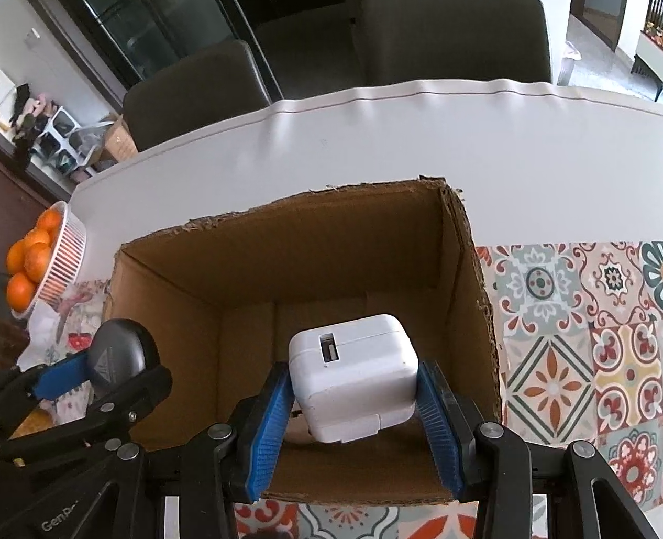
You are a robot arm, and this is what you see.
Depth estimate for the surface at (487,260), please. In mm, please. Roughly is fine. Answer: Approx. 283 mm
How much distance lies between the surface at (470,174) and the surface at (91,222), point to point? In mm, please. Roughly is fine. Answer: Approx. 687 mm
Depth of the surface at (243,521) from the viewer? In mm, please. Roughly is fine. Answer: Approx. 237 mm
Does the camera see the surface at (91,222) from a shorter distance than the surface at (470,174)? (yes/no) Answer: No
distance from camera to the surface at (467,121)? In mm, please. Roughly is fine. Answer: Approx. 367 mm
